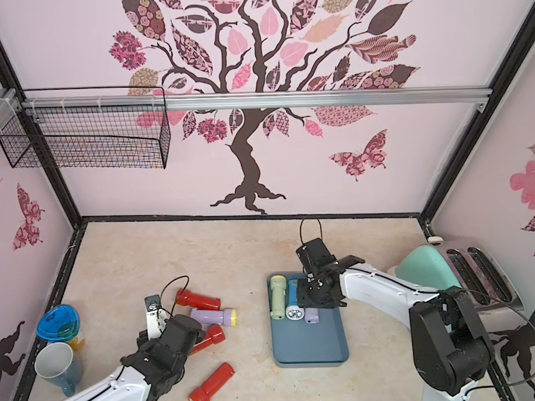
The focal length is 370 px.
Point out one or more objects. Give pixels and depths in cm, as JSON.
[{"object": "pale green flashlight", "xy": [276, 283], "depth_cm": 102.0}, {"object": "red flashlight", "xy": [198, 400], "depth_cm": 82.2}, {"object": "blue-lid printed cup", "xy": [60, 323], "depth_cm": 87.9}]
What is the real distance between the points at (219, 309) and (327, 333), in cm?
29.3
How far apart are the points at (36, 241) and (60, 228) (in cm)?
13.9
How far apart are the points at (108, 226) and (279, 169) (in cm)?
59.5
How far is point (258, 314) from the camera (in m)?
1.00
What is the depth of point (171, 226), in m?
1.23
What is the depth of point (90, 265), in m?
1.11
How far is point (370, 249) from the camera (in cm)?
116.8
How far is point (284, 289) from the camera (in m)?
1.02
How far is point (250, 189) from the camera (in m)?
1.21
